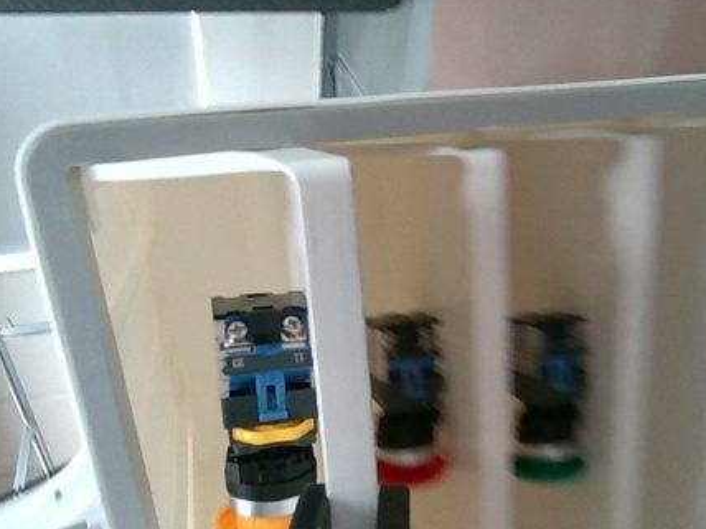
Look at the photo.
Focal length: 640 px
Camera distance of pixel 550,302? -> 0.308 m
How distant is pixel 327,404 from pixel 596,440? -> 0.187 m
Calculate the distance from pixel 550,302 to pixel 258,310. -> 0.169 m
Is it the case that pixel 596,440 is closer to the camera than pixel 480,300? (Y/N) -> N
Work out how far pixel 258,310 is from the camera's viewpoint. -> 0.194 m
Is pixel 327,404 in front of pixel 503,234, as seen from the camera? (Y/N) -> Y
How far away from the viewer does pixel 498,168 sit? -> 0.213 m
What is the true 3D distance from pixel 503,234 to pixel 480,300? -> 0.025 m
